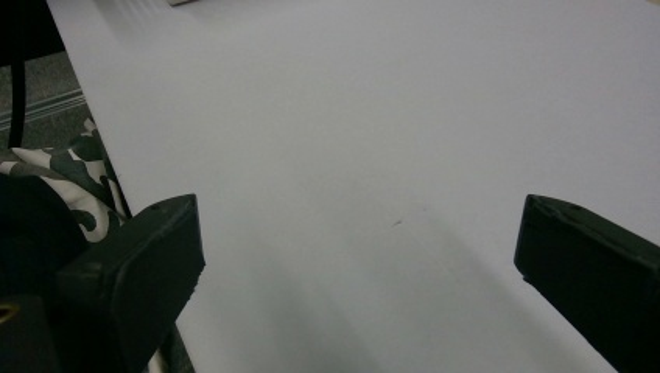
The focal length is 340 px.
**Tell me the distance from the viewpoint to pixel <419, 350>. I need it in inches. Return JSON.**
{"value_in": 5.7}

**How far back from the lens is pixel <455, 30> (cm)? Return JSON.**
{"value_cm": 30.3}

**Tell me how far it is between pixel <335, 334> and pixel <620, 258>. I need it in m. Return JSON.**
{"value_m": 0.110}

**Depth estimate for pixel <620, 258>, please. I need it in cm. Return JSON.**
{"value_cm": 6.7}

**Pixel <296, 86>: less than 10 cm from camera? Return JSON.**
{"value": false}

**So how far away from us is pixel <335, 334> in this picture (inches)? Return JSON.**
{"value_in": 5.8}

